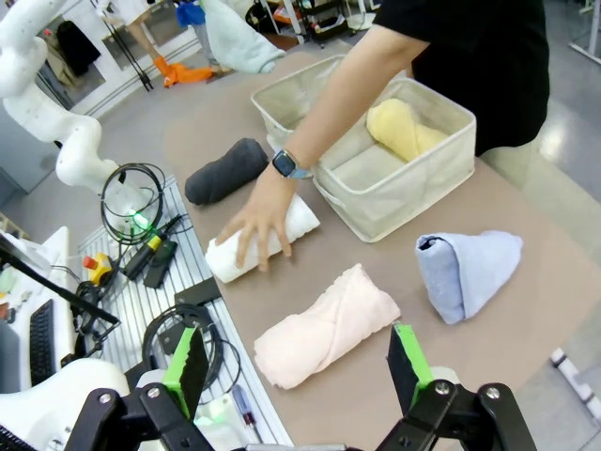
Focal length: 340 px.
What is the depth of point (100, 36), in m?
3.08
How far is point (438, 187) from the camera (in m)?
0.59
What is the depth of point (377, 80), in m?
0.49
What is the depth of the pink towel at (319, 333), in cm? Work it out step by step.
Physical size ≈ 20.6 cm
Edges: (265, 375), (377, 289)
Apparent size = √((377 − 265)² + (375 − 289)²) = 141 px
Depth = focal length × physical size / apparent size = 340 × 20.6 / 141 = 49.7 cm
